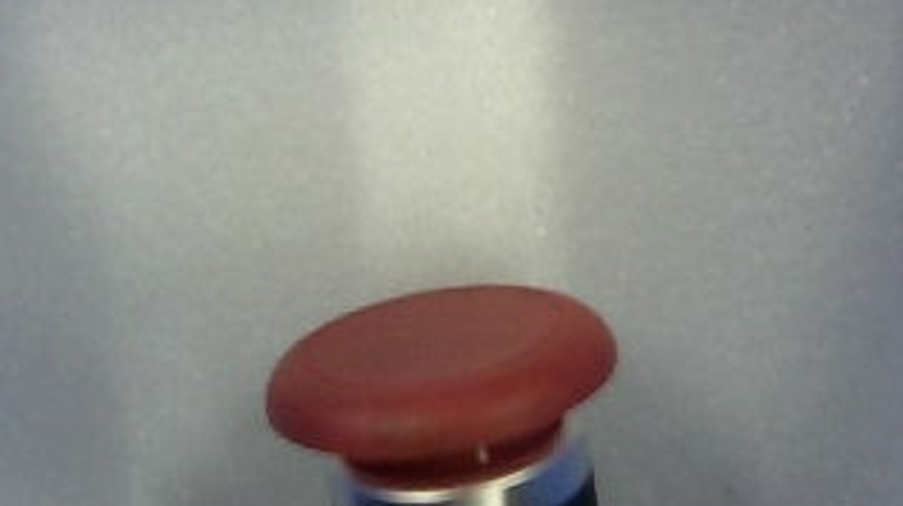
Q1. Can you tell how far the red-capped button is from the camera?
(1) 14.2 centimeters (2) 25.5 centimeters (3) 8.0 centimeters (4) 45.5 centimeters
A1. 1

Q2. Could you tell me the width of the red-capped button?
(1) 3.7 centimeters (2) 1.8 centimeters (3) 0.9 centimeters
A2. 1

